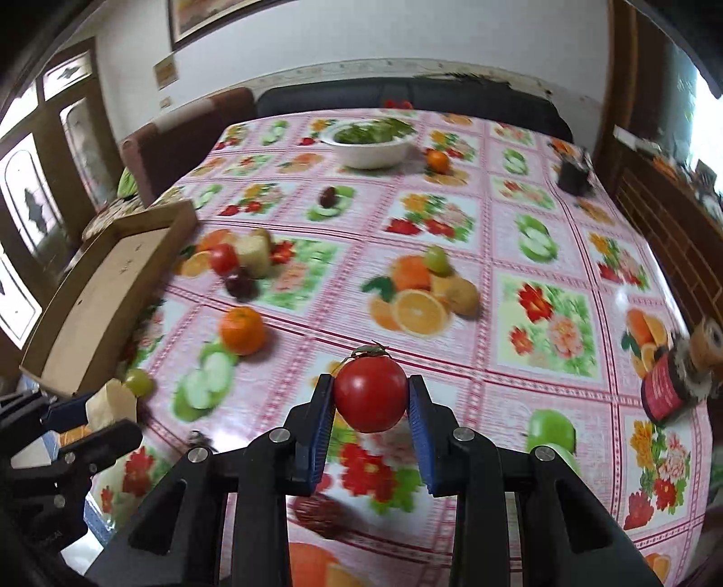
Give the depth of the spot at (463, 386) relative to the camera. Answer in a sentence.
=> Relative to the camera, the spot at (463, 386) sits at a depth of 0.172 m.
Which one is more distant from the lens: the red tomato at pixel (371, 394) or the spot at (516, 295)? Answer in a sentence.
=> Between the red tomato at pixel (371, 394) and the spot at (516, 295), the one lying at greater depth is the spot at (516, 295).
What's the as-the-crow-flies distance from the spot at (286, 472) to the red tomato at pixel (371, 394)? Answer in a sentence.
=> The straight-line distance between the spot at (286, 472) and the red tomato at pixel (371, 394) is 0.047 m.
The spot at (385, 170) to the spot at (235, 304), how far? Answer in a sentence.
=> As the crow flies, the spot at (385, 170) to the spot at (235, 304) is 0.296 m.
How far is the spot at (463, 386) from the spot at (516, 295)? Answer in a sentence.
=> The spot at (516, 295) lies at a distance from the spot at (463, 386) of about 0.103 m.
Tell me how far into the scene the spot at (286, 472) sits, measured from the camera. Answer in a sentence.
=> The camera is separated from the spot at (286, 472) by 0.068 m.
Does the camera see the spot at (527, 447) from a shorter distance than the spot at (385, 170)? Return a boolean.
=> True
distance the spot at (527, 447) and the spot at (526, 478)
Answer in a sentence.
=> As the crow flies, the spot at (527, 447) to the spot at (526, 478) is 0.100 m.
